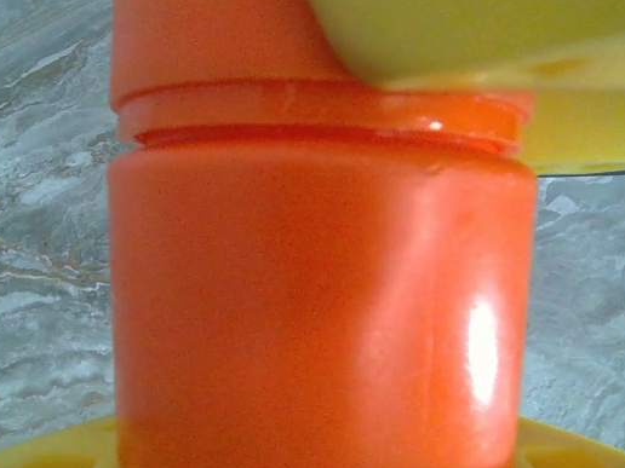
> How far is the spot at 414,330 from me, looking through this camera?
Approximately 5 cm
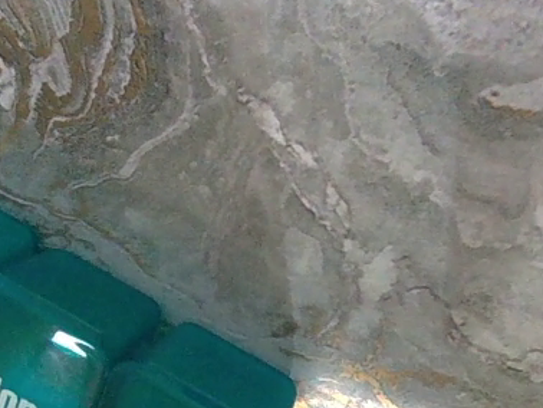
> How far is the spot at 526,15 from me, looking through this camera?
Approximately 8 cm
